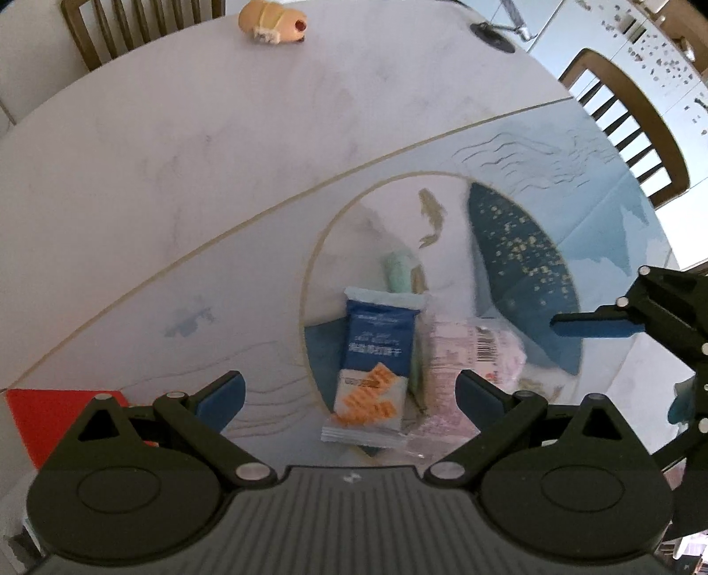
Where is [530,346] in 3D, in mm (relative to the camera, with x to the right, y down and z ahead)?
(141, 42, 231)

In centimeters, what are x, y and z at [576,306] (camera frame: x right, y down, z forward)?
(20.1, 1.1, 24.5)

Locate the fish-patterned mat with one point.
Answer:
(553,186)

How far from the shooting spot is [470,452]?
64 millimetres

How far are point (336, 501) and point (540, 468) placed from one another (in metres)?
0.040

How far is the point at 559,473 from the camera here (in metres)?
0.048

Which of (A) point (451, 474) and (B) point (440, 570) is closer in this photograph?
(B) point (440, 570)

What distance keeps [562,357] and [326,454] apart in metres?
0.201

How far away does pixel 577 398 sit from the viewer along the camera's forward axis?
8.52 inches

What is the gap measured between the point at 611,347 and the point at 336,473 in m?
0.309

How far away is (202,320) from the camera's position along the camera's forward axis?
0.222 meters

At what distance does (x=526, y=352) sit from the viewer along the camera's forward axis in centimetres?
22.9

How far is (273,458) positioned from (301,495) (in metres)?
0.158

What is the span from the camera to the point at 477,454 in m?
0.062

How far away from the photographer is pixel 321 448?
0.636 feet

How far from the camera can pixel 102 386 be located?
0.193m
